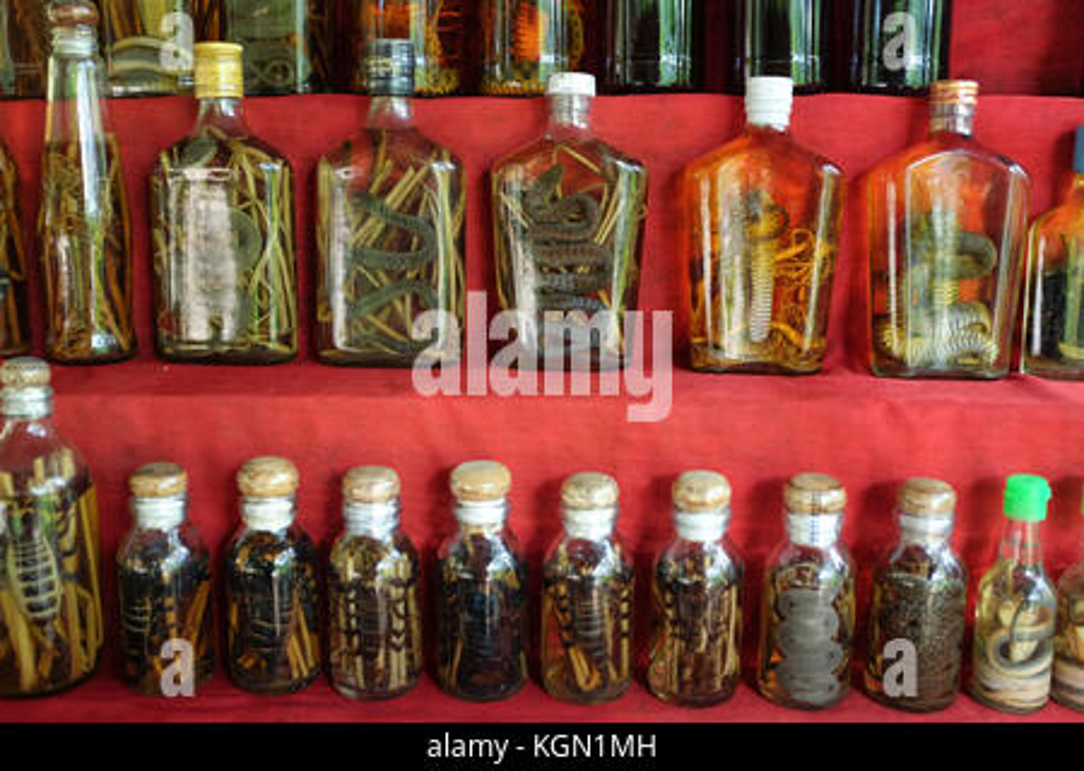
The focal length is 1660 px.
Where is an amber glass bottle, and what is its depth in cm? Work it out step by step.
Location: (945, 249)
Edge pixels: (938, 377), (955, 80)
Size in pixels = √((955 - 938)² + (377 - 80)²) = 297 px
Real size ≈ 18.4 cm
Depth = focal length · real size / size in pixels = 1660 · 18.4 / 297 = 102.8 cm
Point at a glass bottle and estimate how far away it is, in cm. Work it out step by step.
Location: (391, 234)
Edge pixels: (389, 365), (391, 42)
Size in pixels = √((391 - 389)² + (365 - 42)²) = 323 px
Real size ≈ 20.2 cm
Depth = focal length · real size / size in pixels = 1660 · 20.2 / 323 = 103.8 cm
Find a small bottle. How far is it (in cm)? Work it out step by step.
Location: (225, 232)
Edge pixels: (215, 44), (230, 362)
Size in pixels = √((230 - 215)² + (362 - 44)²) = 318 px
Real size ≈ 19.9 cm
Depth = focal length · real size / size in pixels = 1660 · 19.9 / 318 = 103.9 cm
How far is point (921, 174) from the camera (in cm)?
102.5
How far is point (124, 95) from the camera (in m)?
1.07
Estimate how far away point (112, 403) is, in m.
1.01
